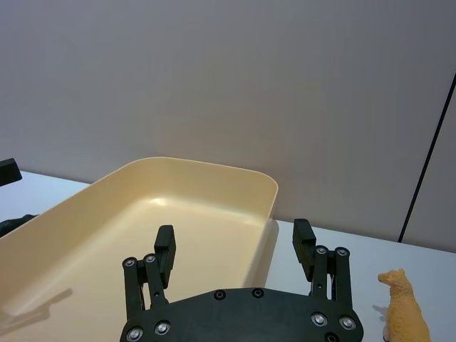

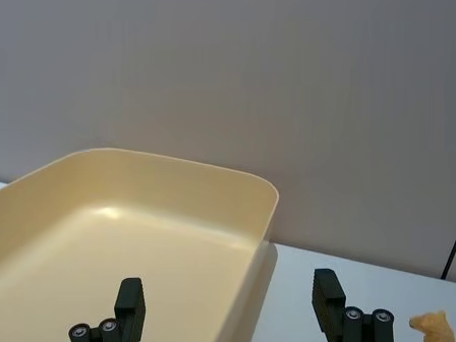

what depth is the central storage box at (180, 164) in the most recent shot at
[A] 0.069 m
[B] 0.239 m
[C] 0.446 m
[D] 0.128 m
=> C
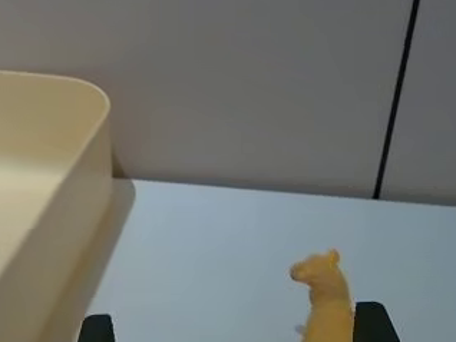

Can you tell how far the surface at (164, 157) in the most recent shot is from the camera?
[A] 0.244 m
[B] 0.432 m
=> B
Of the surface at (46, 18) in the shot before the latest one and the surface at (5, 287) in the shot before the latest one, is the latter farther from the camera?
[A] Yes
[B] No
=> B
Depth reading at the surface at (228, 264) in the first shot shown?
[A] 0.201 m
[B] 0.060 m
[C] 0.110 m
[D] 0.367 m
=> D
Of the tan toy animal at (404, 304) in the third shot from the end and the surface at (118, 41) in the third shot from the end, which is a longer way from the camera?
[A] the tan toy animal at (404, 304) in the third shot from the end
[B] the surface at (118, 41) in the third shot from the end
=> B
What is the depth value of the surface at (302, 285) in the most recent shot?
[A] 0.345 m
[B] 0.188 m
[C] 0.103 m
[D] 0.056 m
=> A
